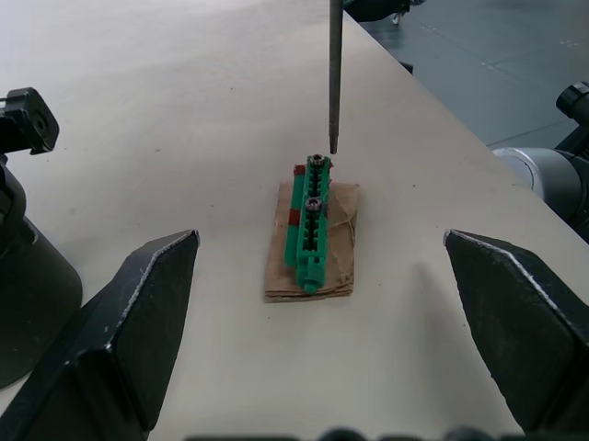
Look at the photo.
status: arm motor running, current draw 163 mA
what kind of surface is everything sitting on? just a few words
a plain, light-coloured tabletop
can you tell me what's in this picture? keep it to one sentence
a robot gripper's dark fingers are open on either side of a small plastic piece with screws in it, sitting on a bit of cardboard, with a thin metal rod pointing down just behind it.
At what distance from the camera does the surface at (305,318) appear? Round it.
11 cm or so.
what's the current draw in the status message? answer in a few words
163 mA
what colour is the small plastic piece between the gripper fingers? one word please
green
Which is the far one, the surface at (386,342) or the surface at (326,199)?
The surface at (326,199) sits farther back.
